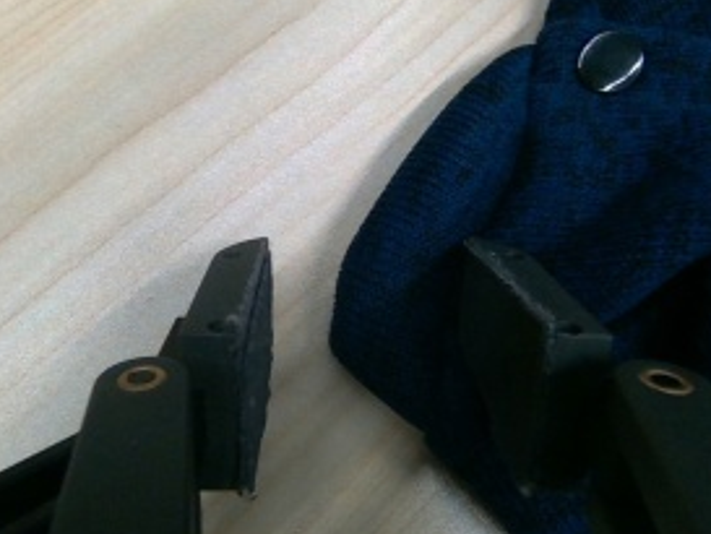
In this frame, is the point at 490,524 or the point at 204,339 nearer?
the point at 204,339

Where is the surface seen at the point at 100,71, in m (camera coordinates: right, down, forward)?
(-0.057, -0.044, 0.122)

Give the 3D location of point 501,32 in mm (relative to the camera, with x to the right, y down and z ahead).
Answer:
(35, -56, 136)

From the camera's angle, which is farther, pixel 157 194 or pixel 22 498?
pixel 157 194

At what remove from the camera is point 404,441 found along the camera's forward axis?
0.114 metres

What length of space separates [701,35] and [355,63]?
7.1 centimetres

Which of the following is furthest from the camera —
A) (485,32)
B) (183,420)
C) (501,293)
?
(485,32)

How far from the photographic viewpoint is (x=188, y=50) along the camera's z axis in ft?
0.411

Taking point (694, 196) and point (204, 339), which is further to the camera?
point (694, 196)

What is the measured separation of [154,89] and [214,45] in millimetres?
17

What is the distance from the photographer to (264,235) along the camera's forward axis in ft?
0.389

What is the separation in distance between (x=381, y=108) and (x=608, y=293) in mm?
63

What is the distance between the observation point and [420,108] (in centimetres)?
12.9

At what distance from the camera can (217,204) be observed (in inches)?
4.68

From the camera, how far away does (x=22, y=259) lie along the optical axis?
111 millimetres

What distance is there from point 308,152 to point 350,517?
7.5cm

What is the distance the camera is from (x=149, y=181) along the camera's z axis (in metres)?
0.118

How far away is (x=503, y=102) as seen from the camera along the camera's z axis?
0.340ft

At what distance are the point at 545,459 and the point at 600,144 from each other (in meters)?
0.058

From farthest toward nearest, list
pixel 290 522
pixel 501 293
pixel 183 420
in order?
pixel 290 522 → pixel 501 293 → pixel 183 420

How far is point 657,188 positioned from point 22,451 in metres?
0.125

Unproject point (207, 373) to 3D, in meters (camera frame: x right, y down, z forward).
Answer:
(-0.019, 0.013, 0.071)

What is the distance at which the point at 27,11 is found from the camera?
12.3 cm
